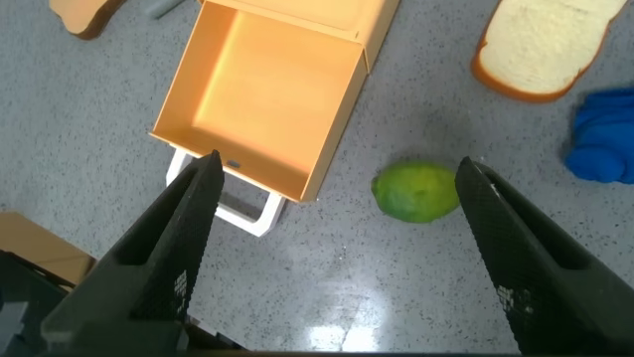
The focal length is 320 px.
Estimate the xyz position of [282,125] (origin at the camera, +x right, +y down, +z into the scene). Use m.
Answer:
(-0.042, -0.064, 0.395)

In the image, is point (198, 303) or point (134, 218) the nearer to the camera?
point (198, 303)

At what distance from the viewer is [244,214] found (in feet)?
1.299

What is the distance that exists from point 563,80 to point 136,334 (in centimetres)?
39.3

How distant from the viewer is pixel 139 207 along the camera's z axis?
1.417 ft

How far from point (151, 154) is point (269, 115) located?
0.578 feet

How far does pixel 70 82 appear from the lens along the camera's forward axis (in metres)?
0.481

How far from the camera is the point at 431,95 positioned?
0.359 m

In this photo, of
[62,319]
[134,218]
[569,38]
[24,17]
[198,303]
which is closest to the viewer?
[62,319]

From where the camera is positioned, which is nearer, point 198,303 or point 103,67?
point 198,303

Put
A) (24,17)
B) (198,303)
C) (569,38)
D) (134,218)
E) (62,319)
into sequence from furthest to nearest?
1. (24,17)
2. (134,218)
3. (198,303)
4. (569,38)
5. (62,319)

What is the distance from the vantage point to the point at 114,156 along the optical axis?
449 mm

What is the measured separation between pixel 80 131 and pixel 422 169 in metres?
0.479

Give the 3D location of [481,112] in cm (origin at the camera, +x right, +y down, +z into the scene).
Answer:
(17.6, -7.0, 34.6)

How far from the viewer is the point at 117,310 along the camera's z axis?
6.5 cm

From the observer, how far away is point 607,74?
322 mm

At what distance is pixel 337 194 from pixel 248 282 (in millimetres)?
151

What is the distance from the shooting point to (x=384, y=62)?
1.231 feet

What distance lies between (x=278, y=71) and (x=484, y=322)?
363 millimetres

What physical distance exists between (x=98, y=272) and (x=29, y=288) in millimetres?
591

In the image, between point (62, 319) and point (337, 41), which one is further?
point (337, 41)

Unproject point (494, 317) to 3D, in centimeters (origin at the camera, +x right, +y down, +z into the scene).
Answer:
(17.9, 14.1, 32.4)

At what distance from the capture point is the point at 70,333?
0.061 m
